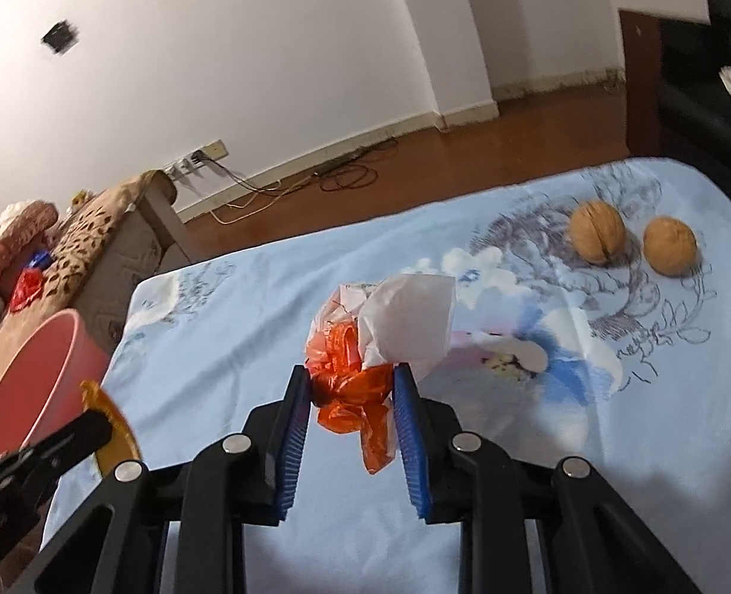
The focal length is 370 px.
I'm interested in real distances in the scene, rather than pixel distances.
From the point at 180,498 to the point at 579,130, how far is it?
169.0cm

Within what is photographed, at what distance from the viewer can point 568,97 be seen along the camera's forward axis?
1.47 meters

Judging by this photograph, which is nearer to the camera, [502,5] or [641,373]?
[641,373]

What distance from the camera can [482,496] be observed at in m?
0.06

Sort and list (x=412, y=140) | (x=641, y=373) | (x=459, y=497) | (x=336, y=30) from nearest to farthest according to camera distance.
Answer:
(x=459, y=497) → (x=641, y=373) → (x=336, y=30) → (x=412, y=140)

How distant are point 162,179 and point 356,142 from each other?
0.99 metres

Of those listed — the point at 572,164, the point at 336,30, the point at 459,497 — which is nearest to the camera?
the point at 459,497

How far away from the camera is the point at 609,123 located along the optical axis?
3.988 feet

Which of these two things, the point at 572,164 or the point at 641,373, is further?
the point at 572,164

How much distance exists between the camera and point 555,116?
136.6cm

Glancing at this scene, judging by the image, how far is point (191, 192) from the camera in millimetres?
1646

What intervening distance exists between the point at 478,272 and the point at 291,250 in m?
0.14

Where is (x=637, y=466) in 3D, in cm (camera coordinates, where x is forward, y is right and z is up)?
(11.0, 11.6, -7.3)

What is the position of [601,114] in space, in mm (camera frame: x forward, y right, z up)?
(1289, 1122, 843)

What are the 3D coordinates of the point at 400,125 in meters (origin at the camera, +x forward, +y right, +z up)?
(1.573, 0.170, 0.802)

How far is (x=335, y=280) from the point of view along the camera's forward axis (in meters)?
0.25

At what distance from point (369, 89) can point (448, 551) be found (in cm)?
168.8

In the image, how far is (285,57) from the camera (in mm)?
1299

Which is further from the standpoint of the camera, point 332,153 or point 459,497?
point 332,153

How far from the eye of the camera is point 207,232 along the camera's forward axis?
1565 mm

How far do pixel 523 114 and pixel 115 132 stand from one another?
1.98 meters

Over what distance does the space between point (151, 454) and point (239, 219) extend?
147.6 cm

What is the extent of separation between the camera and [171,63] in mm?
1202
